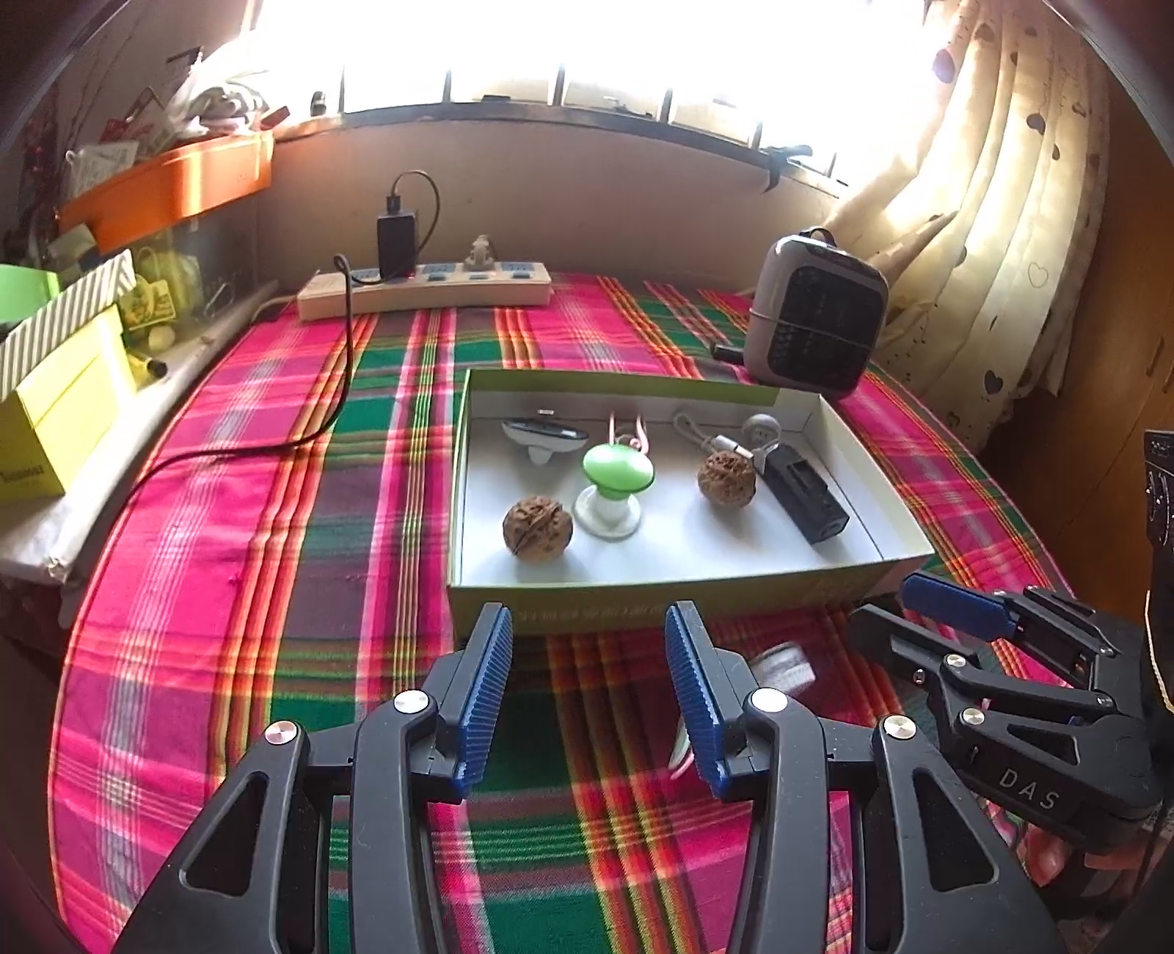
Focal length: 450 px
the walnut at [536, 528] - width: 2.9 centimeters
